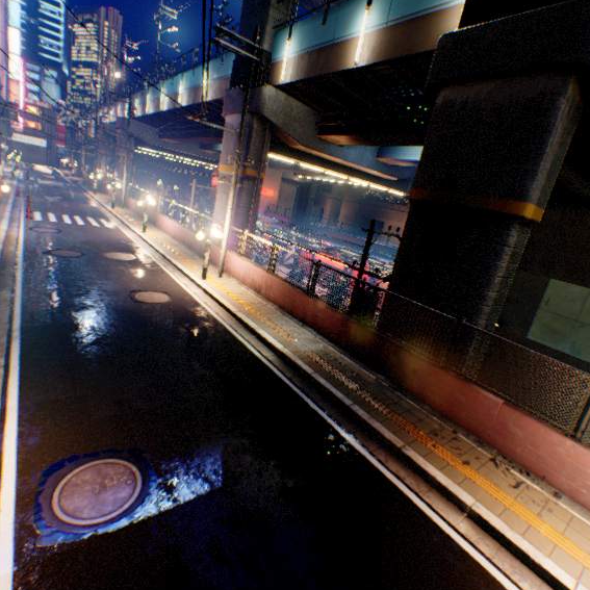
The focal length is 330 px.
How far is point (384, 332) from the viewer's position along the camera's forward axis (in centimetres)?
892

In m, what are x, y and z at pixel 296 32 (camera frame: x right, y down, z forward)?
(0.06, -12.30, 15.29)

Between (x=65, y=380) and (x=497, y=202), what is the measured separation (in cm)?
1046

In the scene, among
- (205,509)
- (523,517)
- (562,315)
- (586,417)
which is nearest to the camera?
(205,509)

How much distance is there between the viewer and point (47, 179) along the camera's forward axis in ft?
149

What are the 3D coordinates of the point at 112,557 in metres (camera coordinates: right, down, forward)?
(-2.08, 2.99, 3.91)

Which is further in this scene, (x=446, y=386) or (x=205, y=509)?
(x=446, y=386)

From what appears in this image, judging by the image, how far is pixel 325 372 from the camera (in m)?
8.66

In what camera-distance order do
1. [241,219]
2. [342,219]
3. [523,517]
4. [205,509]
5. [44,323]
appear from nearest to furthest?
[205,509], [523,517], [44,323], [241,219], [342,219]

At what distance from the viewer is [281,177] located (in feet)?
180

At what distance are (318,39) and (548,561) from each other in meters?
17.7

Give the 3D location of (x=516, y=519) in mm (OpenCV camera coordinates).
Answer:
(3495, 3533, 5296)

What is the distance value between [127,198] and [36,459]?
1259 inches

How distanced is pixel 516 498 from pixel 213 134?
32.5 meters

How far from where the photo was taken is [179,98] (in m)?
27.4

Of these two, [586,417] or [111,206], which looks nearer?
[586,417]

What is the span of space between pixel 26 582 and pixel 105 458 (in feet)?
5.50

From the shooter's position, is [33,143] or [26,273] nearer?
[26,273]

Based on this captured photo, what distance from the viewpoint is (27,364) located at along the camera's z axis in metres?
6.89

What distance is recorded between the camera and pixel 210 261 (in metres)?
17.5

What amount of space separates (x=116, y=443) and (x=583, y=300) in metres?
17.8

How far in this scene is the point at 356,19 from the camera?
40.8 feet

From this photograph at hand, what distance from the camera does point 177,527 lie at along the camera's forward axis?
4.37 meters
